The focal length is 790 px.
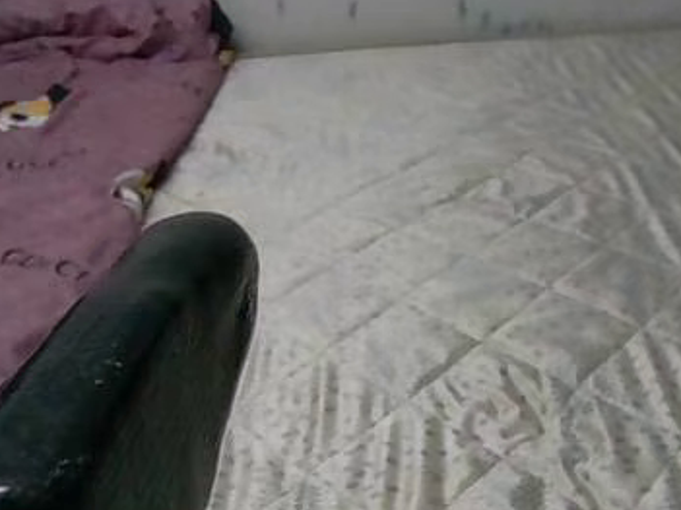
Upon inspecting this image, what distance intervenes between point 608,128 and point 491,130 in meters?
0.148

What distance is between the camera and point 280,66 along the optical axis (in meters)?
1.268

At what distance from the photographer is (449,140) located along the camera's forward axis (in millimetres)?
982

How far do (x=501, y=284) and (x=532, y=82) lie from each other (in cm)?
49.7

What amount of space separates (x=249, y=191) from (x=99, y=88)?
1.213ft

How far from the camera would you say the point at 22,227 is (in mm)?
868

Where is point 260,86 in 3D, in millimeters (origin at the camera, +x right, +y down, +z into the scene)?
(-116, -253, 1204)

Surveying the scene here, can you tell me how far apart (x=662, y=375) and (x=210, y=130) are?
69.9cm

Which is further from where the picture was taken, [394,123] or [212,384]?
[394,123]

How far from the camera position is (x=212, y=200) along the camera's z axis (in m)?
0.924

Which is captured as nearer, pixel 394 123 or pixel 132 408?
pixel 132 408

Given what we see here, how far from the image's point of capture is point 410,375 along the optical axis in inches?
25.03

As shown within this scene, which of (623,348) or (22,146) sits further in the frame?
(22,146)

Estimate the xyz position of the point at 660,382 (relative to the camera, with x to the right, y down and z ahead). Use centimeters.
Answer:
(24.7, 10.0, 58.7)

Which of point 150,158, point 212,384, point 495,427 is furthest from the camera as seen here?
point 150,158

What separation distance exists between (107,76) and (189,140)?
0.748 ft

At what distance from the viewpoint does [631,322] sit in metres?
0.650

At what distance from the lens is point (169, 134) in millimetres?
1039

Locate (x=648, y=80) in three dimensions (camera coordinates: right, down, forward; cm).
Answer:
(44.1, -25.0, 107.5)

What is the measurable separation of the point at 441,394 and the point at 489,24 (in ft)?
2.802

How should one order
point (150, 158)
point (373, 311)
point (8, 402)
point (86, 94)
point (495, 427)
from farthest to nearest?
point (86, 94)
point (150, 158)
point (373, 311)
point (495, 427)
point (8, 402)

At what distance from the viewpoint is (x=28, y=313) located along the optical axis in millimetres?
743

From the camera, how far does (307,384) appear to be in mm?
645
